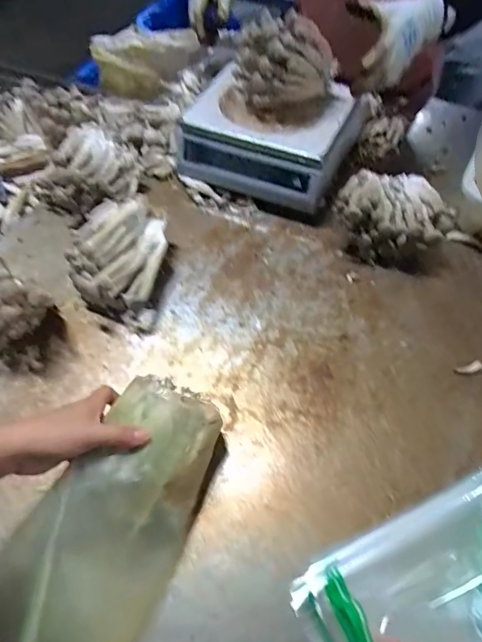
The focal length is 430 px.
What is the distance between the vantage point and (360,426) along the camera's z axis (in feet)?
1.78

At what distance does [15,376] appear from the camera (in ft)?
1.97

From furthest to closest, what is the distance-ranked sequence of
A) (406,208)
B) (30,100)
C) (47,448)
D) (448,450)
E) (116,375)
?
(30,100) > (406,208) > (116,375) > (448,450) > (47,448)

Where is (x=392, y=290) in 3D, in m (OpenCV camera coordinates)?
(0.234, -0.047, 0.670)

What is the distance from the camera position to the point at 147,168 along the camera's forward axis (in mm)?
822

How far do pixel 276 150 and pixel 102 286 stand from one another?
0.35 meters

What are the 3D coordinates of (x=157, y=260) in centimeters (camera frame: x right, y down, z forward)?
(-12.5, -9.0, 66.3)

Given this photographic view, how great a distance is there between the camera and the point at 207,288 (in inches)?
27.03

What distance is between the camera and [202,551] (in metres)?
0.46

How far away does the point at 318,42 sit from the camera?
2.233 feet

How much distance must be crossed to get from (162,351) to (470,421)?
16.66 inches

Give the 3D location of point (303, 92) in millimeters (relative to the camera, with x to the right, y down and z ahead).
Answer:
(101, -366, 716)

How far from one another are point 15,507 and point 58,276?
333mm

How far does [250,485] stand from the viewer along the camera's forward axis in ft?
1.64

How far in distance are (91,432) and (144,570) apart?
160 millimetres

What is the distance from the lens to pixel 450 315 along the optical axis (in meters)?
0.64

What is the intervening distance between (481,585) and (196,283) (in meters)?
0.53

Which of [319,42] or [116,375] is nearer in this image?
[116,375]

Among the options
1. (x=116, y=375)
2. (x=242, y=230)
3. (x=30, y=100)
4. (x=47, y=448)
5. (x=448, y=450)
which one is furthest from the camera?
(x=30, y=100)

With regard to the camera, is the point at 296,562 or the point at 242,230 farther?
the point at 242,230

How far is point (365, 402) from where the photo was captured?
556 millimetres

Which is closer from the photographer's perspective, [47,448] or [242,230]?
[47,448]

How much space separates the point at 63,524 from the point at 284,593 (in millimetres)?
233
